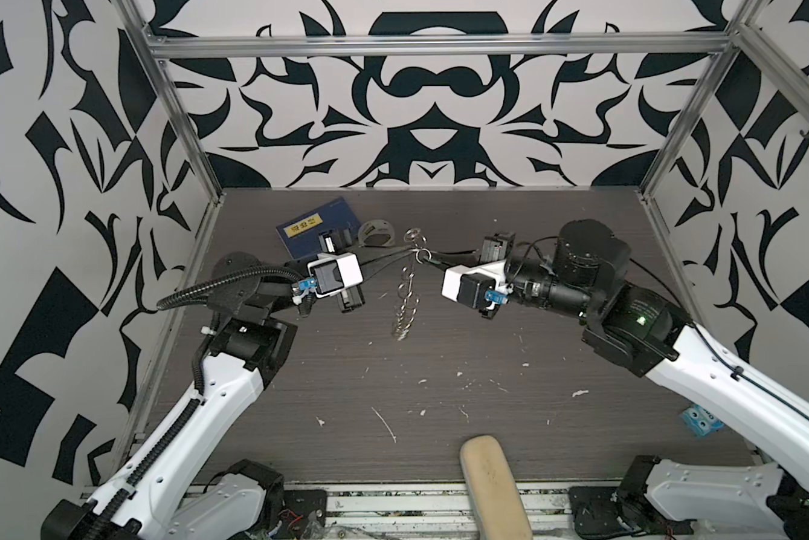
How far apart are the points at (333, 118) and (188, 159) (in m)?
0.386
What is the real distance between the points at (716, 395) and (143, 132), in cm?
104.9
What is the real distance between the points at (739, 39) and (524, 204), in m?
0.560
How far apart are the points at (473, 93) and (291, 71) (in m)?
0.411
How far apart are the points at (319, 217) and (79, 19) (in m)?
0.591
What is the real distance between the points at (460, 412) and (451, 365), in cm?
9.3
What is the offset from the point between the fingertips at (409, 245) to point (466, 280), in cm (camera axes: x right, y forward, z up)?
5.8, -9.9, -3.3
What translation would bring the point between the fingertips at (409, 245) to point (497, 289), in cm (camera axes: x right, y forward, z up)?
9.2, -8.8, -4.4
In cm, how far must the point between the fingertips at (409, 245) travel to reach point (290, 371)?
21.9
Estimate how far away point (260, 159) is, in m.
1.194
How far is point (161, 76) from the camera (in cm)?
98.1
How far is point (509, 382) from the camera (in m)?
0.900
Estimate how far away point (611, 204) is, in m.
1.222
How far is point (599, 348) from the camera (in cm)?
48.5
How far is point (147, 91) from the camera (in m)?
0.996
